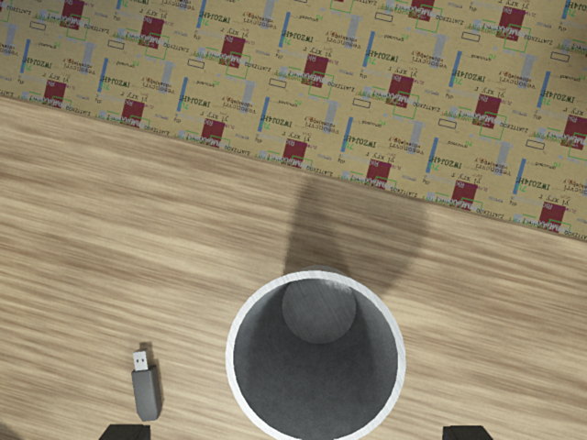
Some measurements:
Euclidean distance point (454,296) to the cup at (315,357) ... 9cm
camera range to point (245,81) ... 115cm
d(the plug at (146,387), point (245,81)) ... 97cm
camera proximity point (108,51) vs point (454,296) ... point (454,296)
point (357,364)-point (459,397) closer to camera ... point (357,364)
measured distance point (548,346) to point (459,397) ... 6cm
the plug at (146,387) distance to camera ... 29cm
